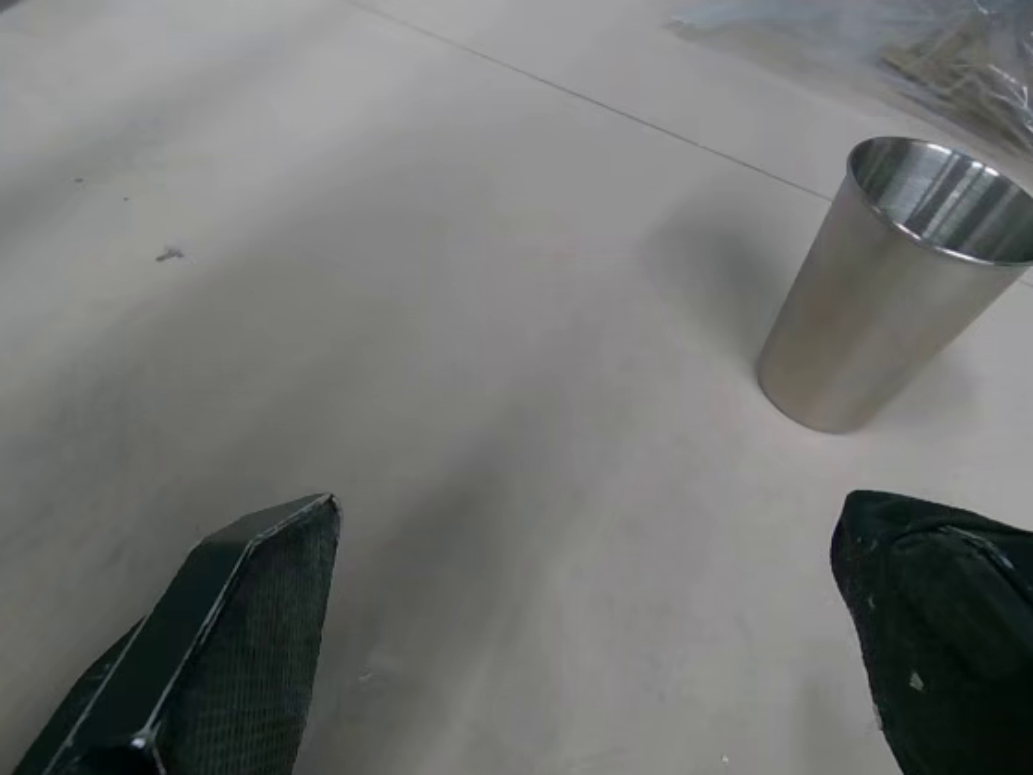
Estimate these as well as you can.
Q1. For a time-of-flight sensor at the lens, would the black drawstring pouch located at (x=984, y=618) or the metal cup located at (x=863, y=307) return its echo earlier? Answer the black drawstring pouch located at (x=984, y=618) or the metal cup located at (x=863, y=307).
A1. the black drawstring pouch

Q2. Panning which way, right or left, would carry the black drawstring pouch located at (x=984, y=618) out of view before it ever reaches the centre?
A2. left

